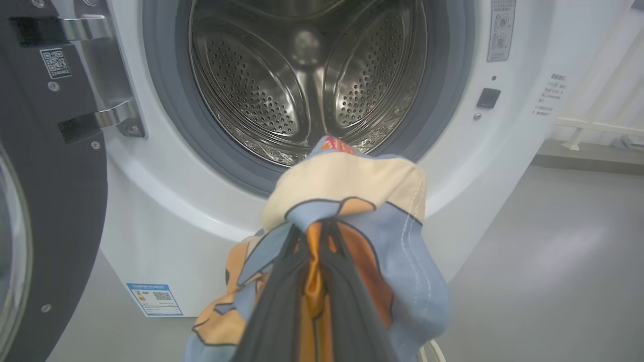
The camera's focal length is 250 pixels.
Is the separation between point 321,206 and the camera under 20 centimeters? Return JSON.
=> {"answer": true}
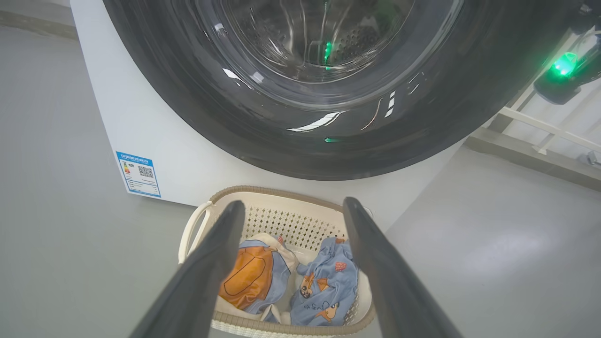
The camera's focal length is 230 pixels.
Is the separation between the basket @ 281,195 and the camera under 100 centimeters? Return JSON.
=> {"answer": true}
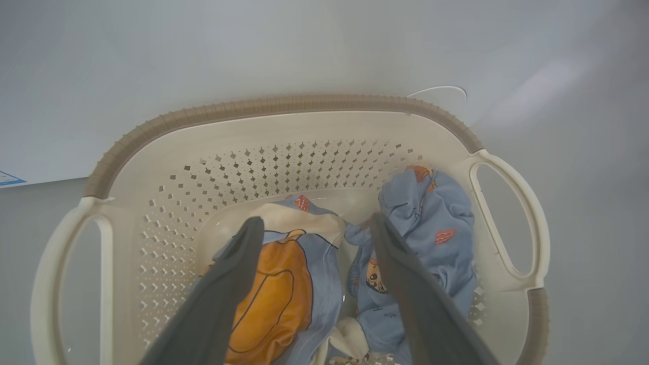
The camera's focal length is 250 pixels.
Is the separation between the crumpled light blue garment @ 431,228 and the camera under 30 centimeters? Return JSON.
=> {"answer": true}
